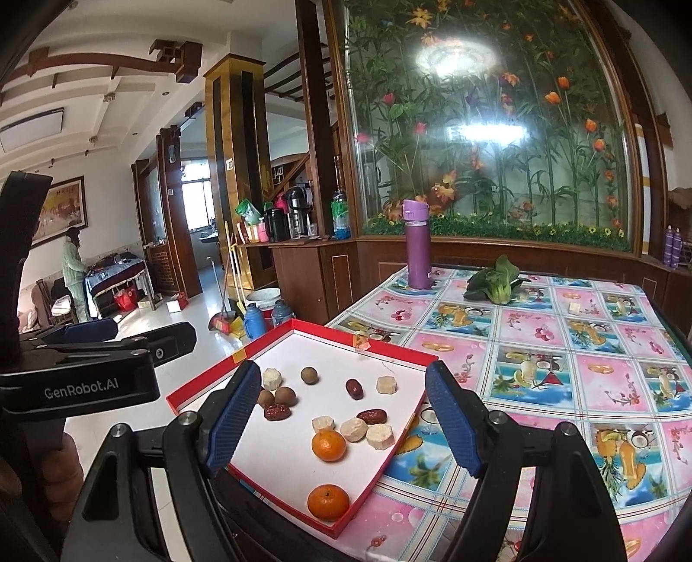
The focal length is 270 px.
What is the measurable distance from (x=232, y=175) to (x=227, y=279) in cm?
93.7

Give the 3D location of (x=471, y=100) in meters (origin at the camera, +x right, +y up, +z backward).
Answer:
(0.702, 1.053, -1.051)

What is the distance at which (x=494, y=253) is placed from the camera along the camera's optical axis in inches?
48.31

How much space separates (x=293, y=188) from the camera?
1.880 meters

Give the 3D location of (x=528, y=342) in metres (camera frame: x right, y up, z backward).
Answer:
(0.312, -0.084, -0.363)

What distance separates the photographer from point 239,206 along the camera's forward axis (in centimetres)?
189.6

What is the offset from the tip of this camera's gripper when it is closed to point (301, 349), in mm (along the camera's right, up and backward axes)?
(-68, -55, -291)

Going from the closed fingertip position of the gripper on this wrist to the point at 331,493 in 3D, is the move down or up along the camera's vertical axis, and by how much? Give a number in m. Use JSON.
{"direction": "down", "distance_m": 0.120}

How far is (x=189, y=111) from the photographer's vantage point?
7.481ft

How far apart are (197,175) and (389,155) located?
4.793 m

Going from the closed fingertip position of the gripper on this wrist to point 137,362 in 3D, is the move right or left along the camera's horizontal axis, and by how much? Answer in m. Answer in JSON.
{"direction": "left", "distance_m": 0.080}

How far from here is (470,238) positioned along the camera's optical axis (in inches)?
51.09

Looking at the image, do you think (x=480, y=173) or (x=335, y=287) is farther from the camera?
(x=335, y=287)

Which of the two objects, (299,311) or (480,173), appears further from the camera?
(299,311)

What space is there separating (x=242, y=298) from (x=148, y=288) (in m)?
1.982

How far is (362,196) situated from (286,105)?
3.379 m

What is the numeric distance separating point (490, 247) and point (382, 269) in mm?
671

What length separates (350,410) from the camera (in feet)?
0.945

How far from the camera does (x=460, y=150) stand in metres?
1.204

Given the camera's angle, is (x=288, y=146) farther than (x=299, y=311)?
Yes

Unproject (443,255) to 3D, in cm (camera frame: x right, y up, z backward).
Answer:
(55.2, 20.1, -138.4)

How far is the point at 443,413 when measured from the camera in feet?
0.301

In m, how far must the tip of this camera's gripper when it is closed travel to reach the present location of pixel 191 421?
0.078

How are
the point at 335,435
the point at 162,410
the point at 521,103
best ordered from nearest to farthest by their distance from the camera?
the point at 335,435 < the point at 521,103 < the point at 162,410

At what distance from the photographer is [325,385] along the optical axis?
333 millimetres

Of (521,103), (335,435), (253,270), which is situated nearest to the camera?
(335,435)

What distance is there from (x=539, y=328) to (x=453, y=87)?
4.632 feet
